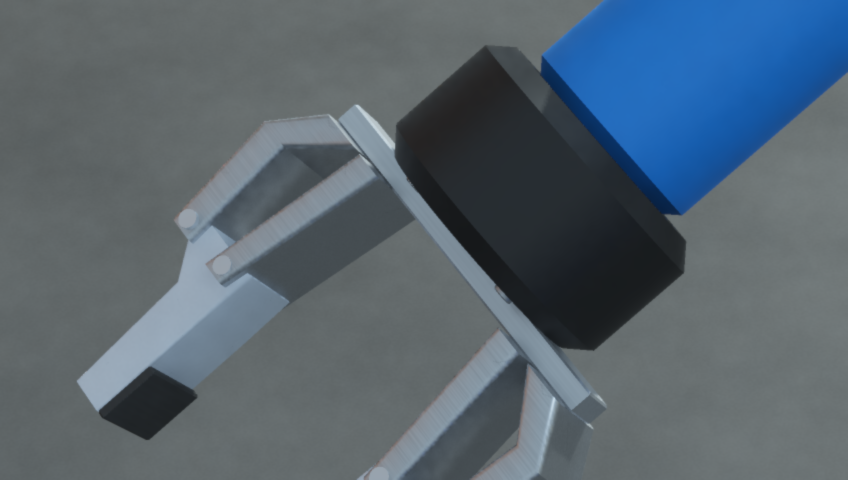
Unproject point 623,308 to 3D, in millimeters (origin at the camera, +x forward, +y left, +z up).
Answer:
(546, -42, -15)

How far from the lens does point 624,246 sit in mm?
534

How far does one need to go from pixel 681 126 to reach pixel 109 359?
0.459 ft

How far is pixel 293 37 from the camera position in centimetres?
92.3

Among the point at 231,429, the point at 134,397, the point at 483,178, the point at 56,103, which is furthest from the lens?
the point at 56,103

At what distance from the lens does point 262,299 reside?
58.0cm

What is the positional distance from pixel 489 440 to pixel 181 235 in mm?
284

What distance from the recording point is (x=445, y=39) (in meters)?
0.918

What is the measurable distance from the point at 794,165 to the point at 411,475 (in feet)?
1.098

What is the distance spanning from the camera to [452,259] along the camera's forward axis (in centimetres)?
55.8

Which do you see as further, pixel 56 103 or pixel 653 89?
pixel 56 103

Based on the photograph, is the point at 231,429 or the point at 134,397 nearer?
the point at 134,397

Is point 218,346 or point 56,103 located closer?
point 218,346

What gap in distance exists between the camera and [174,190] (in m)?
0.842

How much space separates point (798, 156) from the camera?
2.777 feet

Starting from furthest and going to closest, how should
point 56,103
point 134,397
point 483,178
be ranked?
point 56,103, point 134,397, point 483,178

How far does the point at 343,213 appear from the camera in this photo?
0.568m

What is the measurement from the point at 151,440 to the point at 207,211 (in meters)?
0.174

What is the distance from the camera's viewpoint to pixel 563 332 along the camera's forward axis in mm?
542

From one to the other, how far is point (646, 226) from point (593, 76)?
3.4 centimetres

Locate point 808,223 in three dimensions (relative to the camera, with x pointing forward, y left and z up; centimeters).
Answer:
(81.4, -12.2, 0.5)

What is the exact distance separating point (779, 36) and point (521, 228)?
0.067m

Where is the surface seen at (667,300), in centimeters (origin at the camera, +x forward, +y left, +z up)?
(78.2, -7.4, -1.8)
